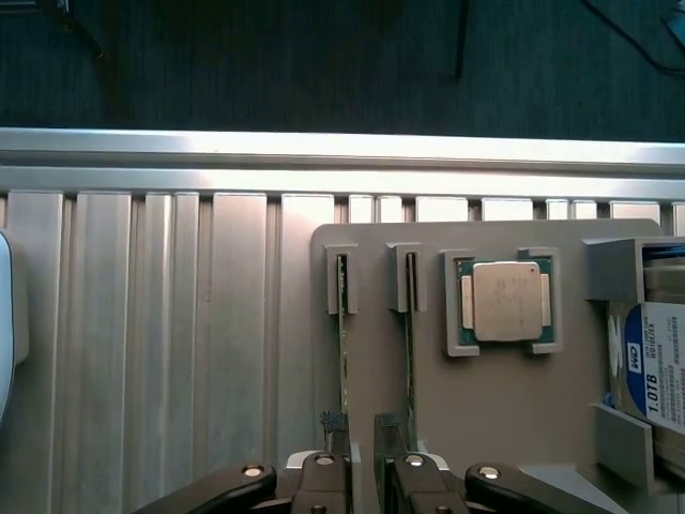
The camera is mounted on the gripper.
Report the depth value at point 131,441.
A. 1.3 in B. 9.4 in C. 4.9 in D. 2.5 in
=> B
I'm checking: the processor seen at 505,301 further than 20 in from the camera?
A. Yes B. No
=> B
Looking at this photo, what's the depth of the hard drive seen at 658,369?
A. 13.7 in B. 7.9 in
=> B
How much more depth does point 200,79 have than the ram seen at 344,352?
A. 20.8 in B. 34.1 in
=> B
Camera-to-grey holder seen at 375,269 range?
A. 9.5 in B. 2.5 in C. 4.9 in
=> A
